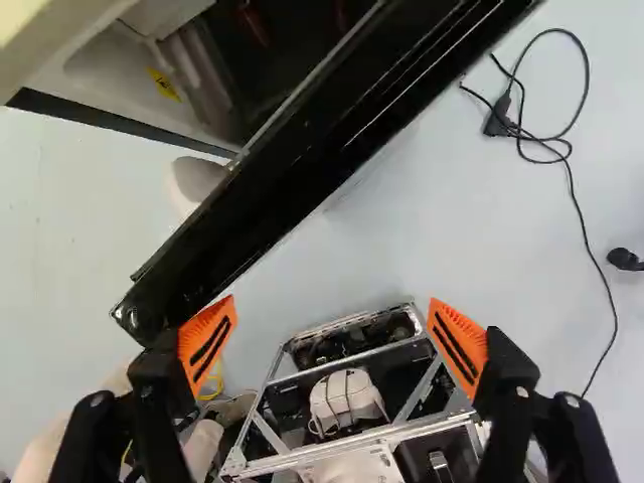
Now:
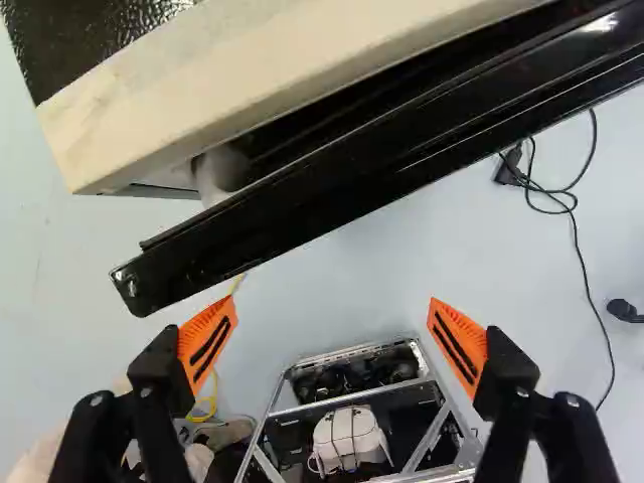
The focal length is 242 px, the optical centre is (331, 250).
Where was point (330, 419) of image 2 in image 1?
[325, 381]
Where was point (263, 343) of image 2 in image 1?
[261, 319]
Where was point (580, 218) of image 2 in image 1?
[575, 167]
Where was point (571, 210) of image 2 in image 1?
[565, 158]
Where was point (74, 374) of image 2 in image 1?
[84, 364]
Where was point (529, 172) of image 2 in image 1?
[520, 120]
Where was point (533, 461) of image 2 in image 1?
hidden
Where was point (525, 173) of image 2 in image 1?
[515, 122]
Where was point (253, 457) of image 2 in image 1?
[252, 422]
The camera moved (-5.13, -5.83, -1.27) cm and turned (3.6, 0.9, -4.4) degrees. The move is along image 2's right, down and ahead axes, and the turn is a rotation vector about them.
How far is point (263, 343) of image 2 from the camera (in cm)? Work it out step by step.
Same point in image 1: (261, 319)
Lens distortion: small
With the camera's turn undone = (261, 319) rotated by (-3.6, -0.9, 4.4) degrees = (250, 330)
Disparity in x = 250 - 263 = -13 px
Pixels from centre = 250 - 331 = -81 px
Depth = (focal length * move right - pixels from centre * move ahead) / disparity = (242 * (-5.13) - (-81) * (-1.27)) / (-13) = (-1241.46 - 102.87) / (-13) = -1344.33 / (-13) = 103.4 cm
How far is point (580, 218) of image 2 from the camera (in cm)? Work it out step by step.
Same point in image 1: (575, 167)
Lens distortion: too large to triangulate
Depth by eye ~ 86.1 cm
